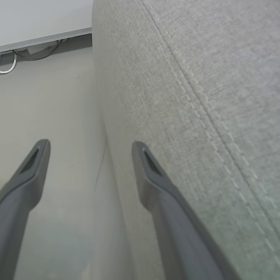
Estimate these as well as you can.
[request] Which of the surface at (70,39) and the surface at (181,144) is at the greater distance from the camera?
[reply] The surface at (70,39) is deeper.
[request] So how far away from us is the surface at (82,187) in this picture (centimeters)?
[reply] The depth is 42.5 cm.
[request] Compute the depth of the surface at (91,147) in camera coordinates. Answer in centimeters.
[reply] It's about 47.8 cm away.
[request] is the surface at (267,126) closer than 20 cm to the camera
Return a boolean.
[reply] True
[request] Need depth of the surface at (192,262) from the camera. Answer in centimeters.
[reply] I'd say 6.0 cm.
